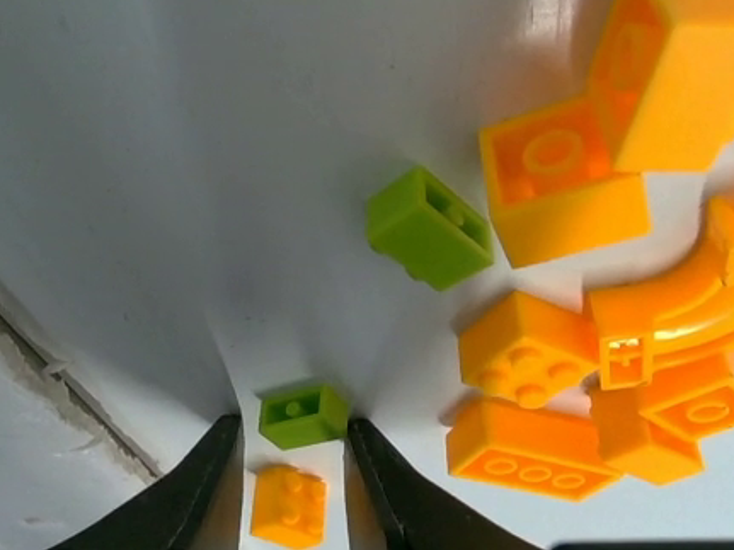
Taking the green lego seen at <423, 225> as the starting point, is the square orange lego seen at <503, 445> up or down in the frame?
Answer:
Down.
Tell me whether the green lego seen at <423, 225> has to head closer to the camera or farther from the camera to reach the square orange lego seen at <503, 445>.
Answer:
Farther.
Is the tool center point of the end effector to the left of the square orange lego seen at <503, 445>? Answer yes or no.
Answer:
Yes.
